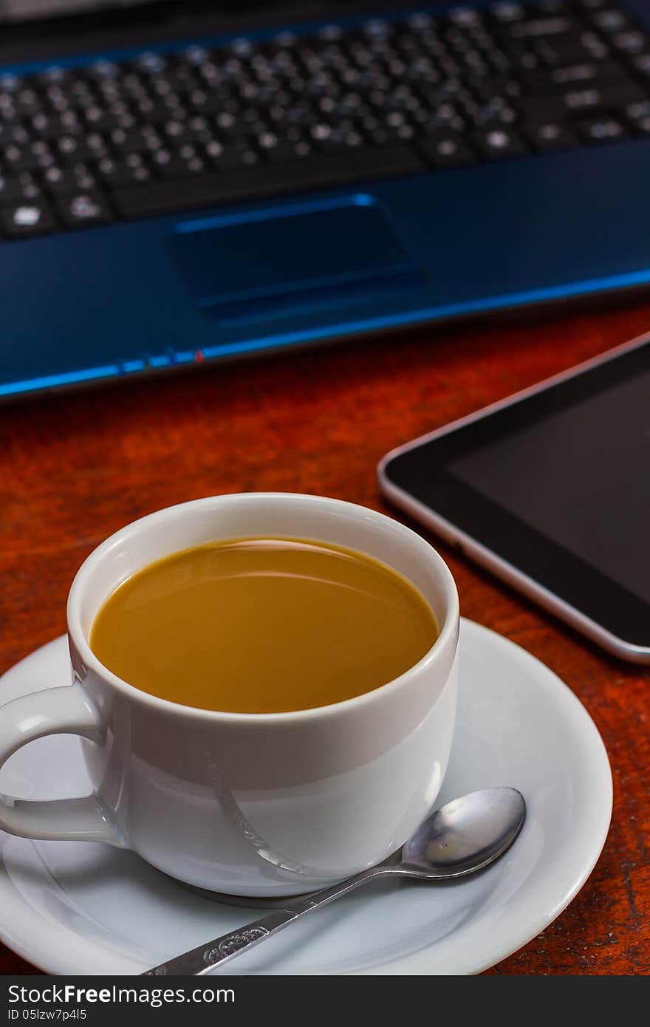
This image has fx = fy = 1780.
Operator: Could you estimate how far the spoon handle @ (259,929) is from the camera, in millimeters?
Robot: 374 mm
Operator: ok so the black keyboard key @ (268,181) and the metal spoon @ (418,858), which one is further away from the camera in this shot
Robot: the black keyboard key
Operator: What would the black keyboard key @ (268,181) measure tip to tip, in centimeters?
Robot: 10.9 cm
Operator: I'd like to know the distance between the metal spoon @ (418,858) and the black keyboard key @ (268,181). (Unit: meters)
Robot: 0.311 m
